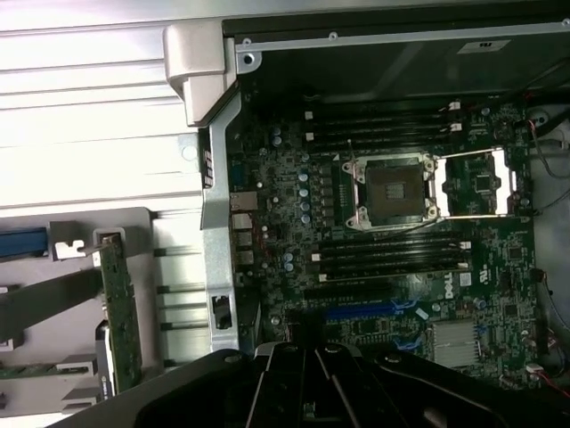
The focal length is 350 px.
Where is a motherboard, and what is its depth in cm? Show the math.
Location: (380, 222)
Edge pixels: (378, 103), (386, 345)
Span in the image = sqrt((386 - 378)**2 + (345 - 103)**2) = 242 px
Real span ~ 24.5 cm
Depth = focal length * real span / span in the image = 350 * 24.5 / 242 = 35.4 cm
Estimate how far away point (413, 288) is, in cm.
35.7
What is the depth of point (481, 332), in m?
0.359
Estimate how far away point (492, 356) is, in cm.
36.0
